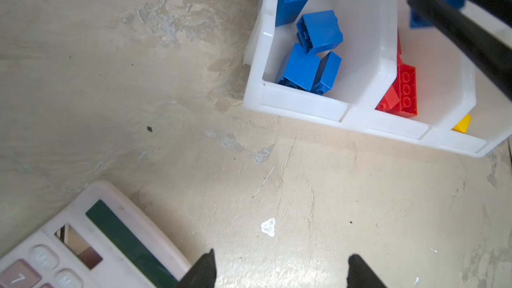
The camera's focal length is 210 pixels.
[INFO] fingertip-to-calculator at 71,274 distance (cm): 15.3
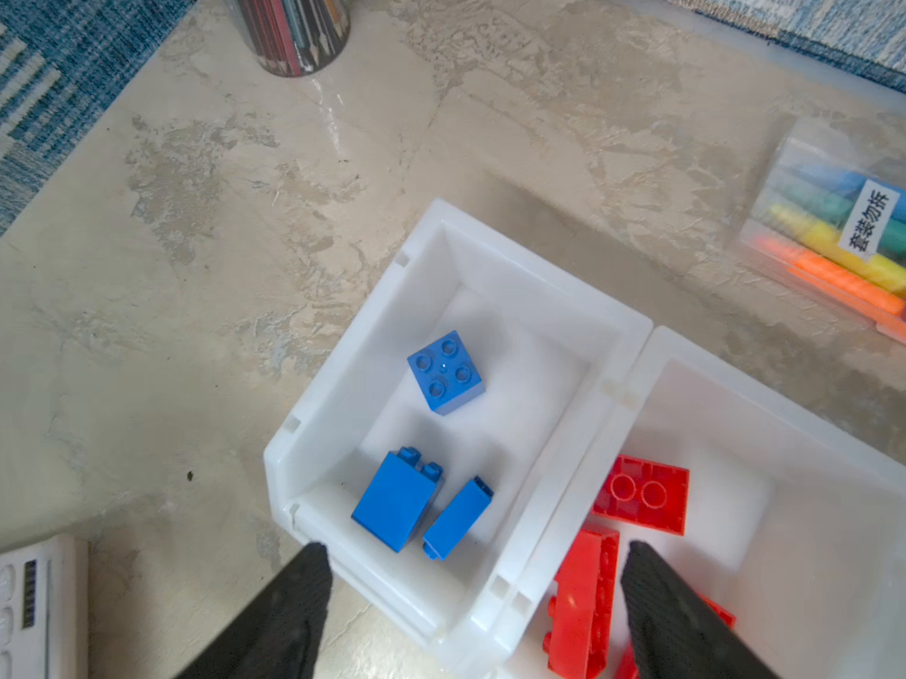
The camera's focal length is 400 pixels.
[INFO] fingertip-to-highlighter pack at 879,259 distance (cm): 29.6
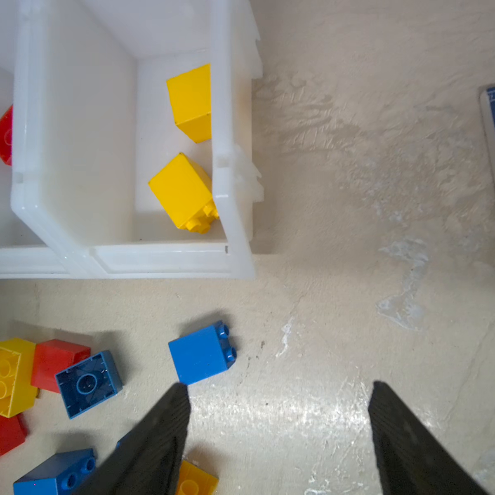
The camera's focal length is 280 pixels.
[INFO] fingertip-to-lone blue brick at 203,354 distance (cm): 12.0
